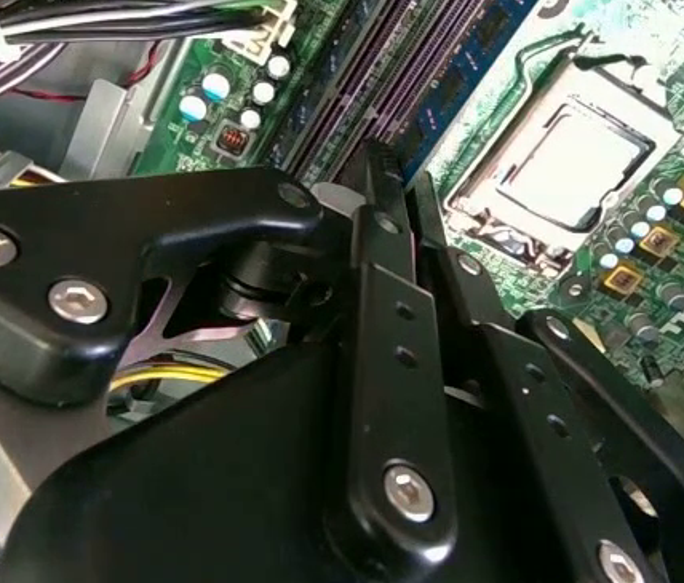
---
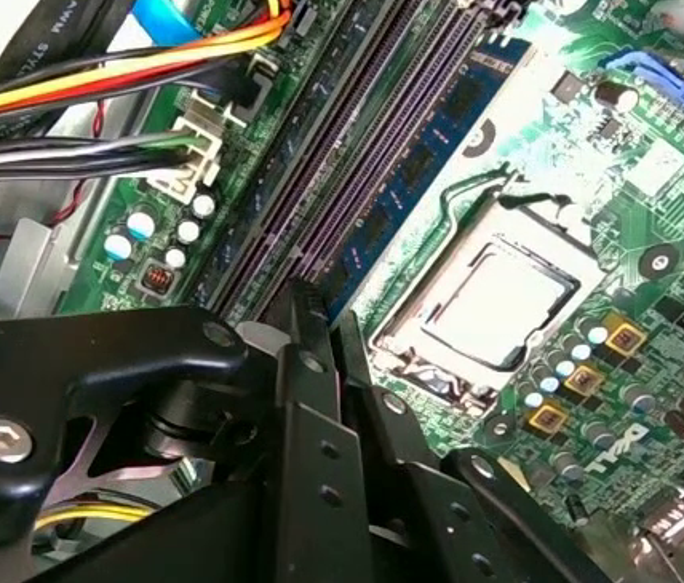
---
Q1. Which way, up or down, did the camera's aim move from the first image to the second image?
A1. up

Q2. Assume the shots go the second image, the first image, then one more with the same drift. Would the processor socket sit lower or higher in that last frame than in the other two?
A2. higher

